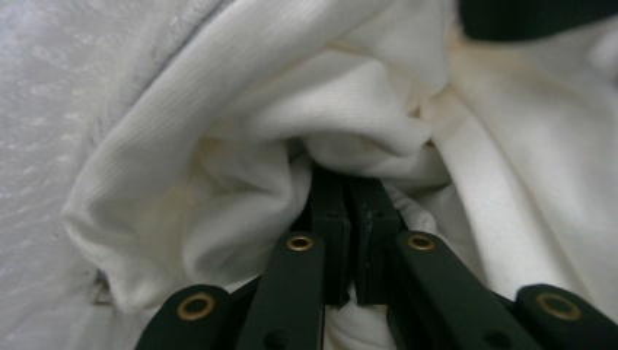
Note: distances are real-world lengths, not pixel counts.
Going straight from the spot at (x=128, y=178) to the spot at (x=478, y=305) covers 0.080 meters.
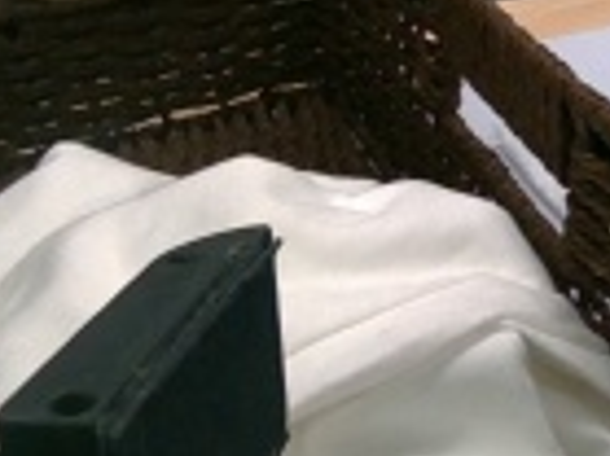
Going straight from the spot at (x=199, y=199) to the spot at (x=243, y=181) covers 0.011 meters.
